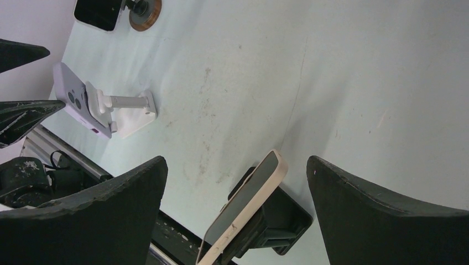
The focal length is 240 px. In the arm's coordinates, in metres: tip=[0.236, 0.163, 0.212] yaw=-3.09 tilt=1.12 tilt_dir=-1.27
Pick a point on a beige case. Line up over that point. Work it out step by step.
Beige case: pixel (277, 176)
Going straight down, the gripper lands at: (281, 165)
Offset right in the picture: about -0.004 m
Offset up in the picture: about -0.011 m
Picture right, in the arm's axes = (cos(yaw), sin(yaw)) = (cos(-3.09), sin(-3.09)) = (-0.999, -0.052)
Picture up, in the arm's axes = (-sin(yaw), cos(yaw)) = (0.052, -0.999)
Move = offset right * picture right + offset up * picture up = -0.004 * (-0.999, -0.052) + (-0.011) * (0.052, -0.999) = (0.003, 0.011) m
Target = tip + move = (0.236, 0.163) + (0.003, 0.011) = (0.239, 0.174) m
Length of the move = sqrt(0.003^2 + 0.011^2) = 0.011 m
Lined up before the move (within 0.02 m)? 0.011 < 0.02, so yes
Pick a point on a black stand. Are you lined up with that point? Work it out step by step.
Black stand: pixel (280, 222)
Going straight down, the gripper lands at: (281, 165)
Offset right in the picture: about -0.031 m
Offset up in the picture: about -0.070 m
Picture right, in the arm's axes = (cos(yaw), sin(yaw)) = (cos(-3.09), sin(-3.09)) = (-0.999, -0.052)
Picture up, in the arm's axes = (-sin(yaw), cos(yaw)) = (0.052, -0.999)
Move = offset right * picture right + offset up * picture up = -0.031 * (-0.999, -0.052) + (-0.070) * (0.052, -0.999) = (0.027, 0.072) m
Target = tip + move = (0.236, 0.163) + (0.027, 0.072) = (0.263, 0.235) m
Length of the move = sqrt(0.027^2 + 0.072^2) = 0.077 m
Lined up (within 0.02 m)? 0.077 >= 0.02, so no
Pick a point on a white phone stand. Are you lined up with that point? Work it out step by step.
White phone stand: pixel (135, 113)
Going straight down, the gripper lands at: (281, 165)
Offset right in the picture: about -0.323 m
Offset up in the picture: about 0.115 m
Picture right, in the arm's axes = (cos(yaw), sin(yaw)) = (cos(-3.09), sin(-3.09)) = (-0.999, -0.052)
Picture up, in the arm's axes = (-sin(yaw), cos(yaw)) = (0.052, -0.999)
Move = offset right * picture right + offset up * picture up = -0.323 * (-0.999, -0.052) + 0.115 * (0.052, -0.999) = (0.329, -0.098) m
Target = tip + move = (0.236, 0.163) + (0.329, -0.098) = (0.565, 0.065) m
Length of the move = sqrt(0.329^2 + (-0.098)^2) = 0.343 m
Lined up (within 0.02 m)? 0.343 >= 0.02, so no
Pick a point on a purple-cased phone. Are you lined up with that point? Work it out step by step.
Purple-cased phone: pixel (69, 85)
Going straight down, the gripper lands at: (281, 165)
Offset right in the picture: about -0.282 m
Offset up in the picture: about 0.117 m
Picture right, in the arm's axes = (cos(yaw), sin(yaw)) = (cos(-3.09), sin(-3.09)) = (-0.999, -0.052)
Picture up, in the arm's axes = (-sin(yaw), cos(yaw)) = (0.052, -0.999)
Move = offset right * picture right + offset up * picture up = -0.282 * (-0.999, -0.052) + 0.117 * (0.052, -0.999) = (0.288, -0.102) m
Target = tip + move = (0.236, 0.163) + (0.288, -0.102) = (0.524, 0.061) m
Length of the move = sqrt(0.288^2 + (-0.102)^2) = 0.306 m
Lined up (within 0.02 m)? 0.306 >= 0.02, so no
